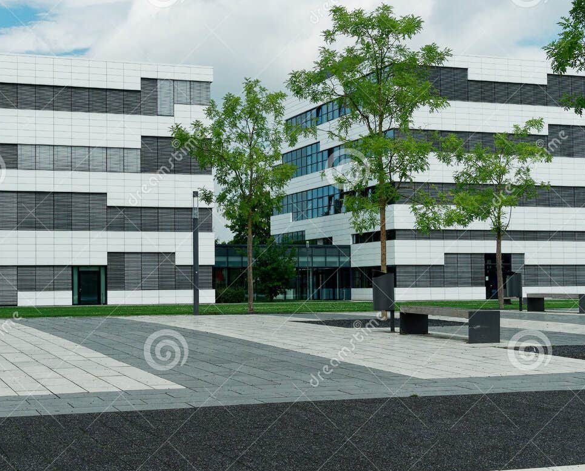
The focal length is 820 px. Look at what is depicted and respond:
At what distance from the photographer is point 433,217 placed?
2819 centimetres

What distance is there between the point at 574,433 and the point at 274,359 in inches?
283

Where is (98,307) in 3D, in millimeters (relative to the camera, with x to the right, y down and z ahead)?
(-9700, 3616, 40428)

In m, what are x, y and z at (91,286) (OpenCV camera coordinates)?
(-12.44, 3.13, 50.16)

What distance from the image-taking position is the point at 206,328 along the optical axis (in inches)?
886

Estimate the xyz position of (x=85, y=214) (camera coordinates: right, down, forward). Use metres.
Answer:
(-12.69, -1.32, 49.83)

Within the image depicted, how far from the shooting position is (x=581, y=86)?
5602 centimetres

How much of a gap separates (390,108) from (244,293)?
24.3 meters

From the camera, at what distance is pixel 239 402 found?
366 inches

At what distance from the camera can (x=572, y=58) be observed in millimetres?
15352

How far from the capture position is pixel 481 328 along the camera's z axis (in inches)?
664

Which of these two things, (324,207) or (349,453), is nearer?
(349,453)

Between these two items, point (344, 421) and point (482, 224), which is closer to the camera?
point (344, 421)

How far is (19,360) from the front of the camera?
13564mm

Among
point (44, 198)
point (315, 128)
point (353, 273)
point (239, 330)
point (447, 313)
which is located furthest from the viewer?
point (353, 273)

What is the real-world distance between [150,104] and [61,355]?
1535 inches

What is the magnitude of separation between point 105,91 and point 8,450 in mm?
46414

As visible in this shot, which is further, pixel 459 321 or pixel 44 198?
pixel 44 198

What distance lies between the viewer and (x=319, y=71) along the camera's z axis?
25.8 m

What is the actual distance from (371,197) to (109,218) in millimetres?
27729

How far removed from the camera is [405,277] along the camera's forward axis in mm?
54462

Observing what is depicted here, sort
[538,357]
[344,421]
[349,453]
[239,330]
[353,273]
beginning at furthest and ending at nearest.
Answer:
[353,273], [239,330], [538,357], [344,421], [349,453]

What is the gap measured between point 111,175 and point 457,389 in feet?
139
